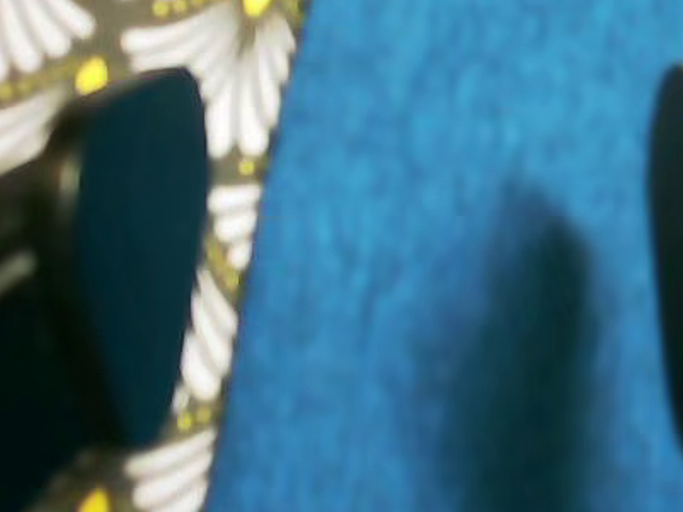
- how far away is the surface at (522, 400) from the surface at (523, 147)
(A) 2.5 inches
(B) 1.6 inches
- (B)
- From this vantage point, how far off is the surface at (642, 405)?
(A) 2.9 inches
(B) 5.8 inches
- (B)
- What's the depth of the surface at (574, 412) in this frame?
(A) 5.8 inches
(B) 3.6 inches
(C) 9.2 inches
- (A)
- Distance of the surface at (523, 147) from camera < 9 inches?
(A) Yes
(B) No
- (A)
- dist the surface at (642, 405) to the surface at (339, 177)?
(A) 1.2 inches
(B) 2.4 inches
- (B)
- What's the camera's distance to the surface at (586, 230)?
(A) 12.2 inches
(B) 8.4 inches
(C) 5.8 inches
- (C)
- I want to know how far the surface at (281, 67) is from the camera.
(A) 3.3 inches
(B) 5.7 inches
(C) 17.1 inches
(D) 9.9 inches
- (B)
